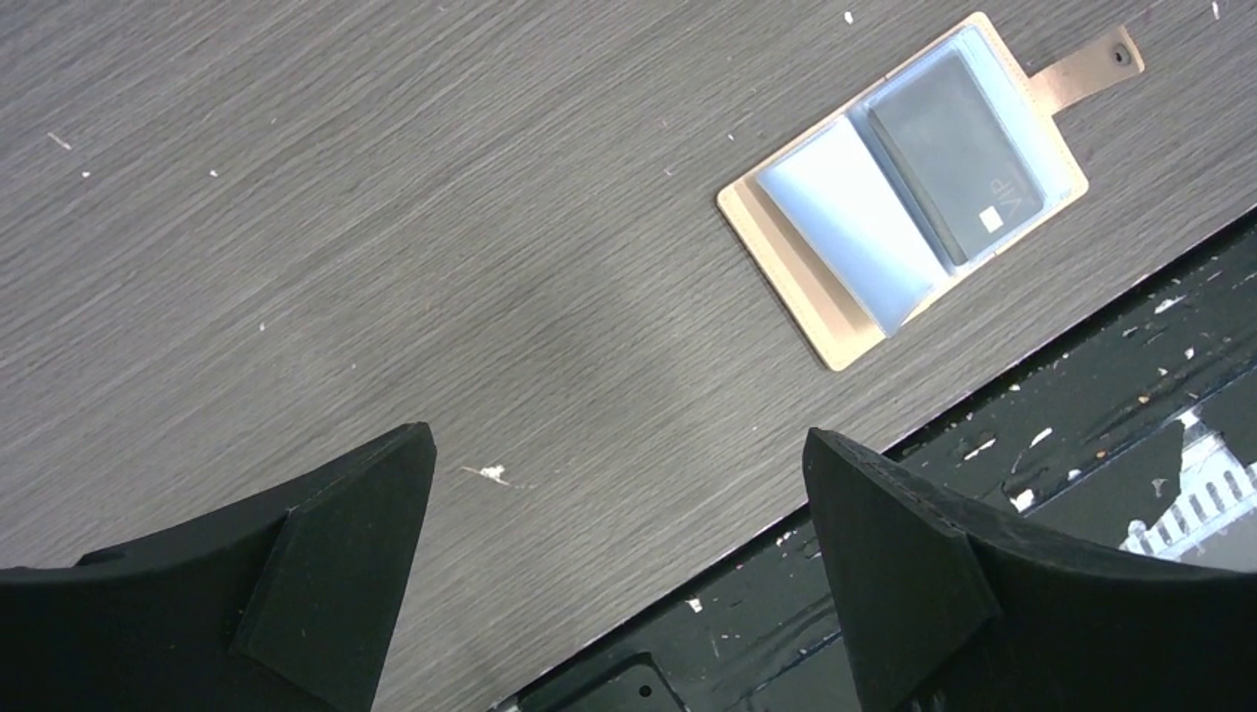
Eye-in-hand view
Q1. Any idea how wide the dark credit card at pixel column 953, row 155 is?
A1. 5.4 cm.

Q2. Say the depth of the dark credit card at pixel column 953, row 155.
A2. 30.1 cm.

Q3. What's the overall length of the dark credit card at pixel column 953, row 155?
A3. 8.6 cm.

